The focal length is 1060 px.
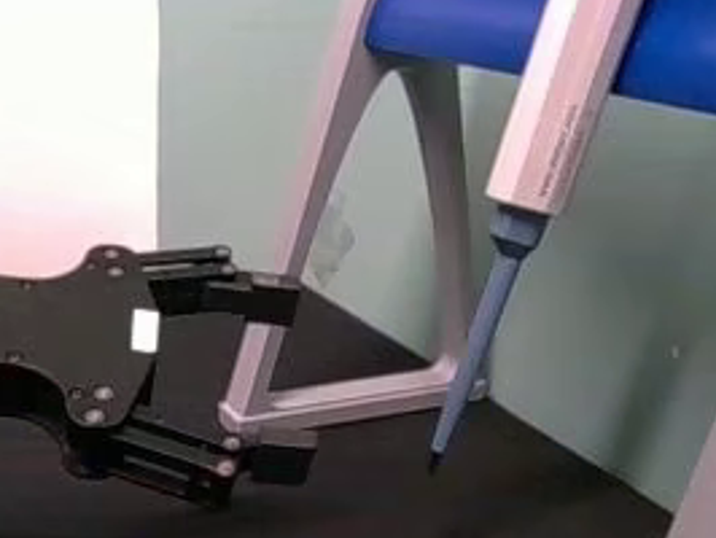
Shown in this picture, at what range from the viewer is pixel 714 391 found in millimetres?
507

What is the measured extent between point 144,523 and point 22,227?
67.0 cm

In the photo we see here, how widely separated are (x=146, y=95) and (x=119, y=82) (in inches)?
1.23

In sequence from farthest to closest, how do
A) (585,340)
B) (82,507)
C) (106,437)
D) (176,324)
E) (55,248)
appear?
(55,248), (176,324), (585,340), (82,507), (106,437)

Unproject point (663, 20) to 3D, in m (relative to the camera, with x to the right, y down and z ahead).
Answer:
(0.101, -0.082, 0.382)

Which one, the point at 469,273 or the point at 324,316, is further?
the point at 324,316

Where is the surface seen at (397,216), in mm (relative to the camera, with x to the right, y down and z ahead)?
(24, -33, 725)

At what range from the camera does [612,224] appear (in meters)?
0.557

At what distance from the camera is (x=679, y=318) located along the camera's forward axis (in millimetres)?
523

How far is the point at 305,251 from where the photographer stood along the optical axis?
0.547m

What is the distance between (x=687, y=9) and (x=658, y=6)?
0.013m

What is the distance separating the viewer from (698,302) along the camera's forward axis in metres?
0.514

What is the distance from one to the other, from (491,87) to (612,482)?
0.754ft

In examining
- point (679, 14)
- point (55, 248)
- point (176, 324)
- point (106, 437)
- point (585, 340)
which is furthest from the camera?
point (55, 248)

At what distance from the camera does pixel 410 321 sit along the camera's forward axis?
2.359 feet

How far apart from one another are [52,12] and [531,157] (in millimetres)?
748

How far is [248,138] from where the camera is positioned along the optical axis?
2.990 ft

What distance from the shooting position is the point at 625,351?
0.554 m

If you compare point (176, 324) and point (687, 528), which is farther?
point (176, 324)

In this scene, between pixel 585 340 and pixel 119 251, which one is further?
pixel 585 340

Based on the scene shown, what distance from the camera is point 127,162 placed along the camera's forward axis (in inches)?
43.03

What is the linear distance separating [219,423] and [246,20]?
43.1 cm

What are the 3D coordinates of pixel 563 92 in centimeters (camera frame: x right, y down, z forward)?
(6.9, -5.9, 38.2)
